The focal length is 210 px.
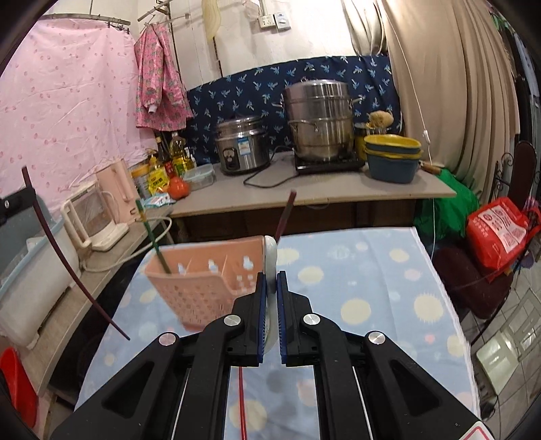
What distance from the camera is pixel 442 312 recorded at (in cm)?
24.8

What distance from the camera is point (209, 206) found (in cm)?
70.8

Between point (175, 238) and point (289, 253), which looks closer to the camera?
point (289, 253)

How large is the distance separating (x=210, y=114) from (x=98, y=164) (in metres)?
0.680

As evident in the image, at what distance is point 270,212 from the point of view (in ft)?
2.547

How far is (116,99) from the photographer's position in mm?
726

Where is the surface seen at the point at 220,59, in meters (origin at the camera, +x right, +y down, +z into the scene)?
(-0.312, -1.010, 0.934)

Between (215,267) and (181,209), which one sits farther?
(181,209)

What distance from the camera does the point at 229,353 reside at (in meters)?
0.062

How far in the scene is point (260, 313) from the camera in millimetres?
82

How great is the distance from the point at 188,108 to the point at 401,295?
128.5 cm

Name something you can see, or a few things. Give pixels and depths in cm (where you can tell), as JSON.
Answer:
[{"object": "desk", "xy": [389, 270], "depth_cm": 36.3}, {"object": "pink basket", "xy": [206, 288], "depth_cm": 25.8}, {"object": "white spoon", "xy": [269, 260]}]

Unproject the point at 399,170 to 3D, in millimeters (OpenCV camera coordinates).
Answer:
(428, -192, 592)

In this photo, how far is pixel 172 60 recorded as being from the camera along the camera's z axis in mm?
788

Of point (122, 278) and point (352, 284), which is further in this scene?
point (122, 278)

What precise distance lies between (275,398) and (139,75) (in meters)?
1.410

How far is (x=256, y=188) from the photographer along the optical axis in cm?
77.4

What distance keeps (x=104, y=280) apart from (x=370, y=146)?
35.47 inches
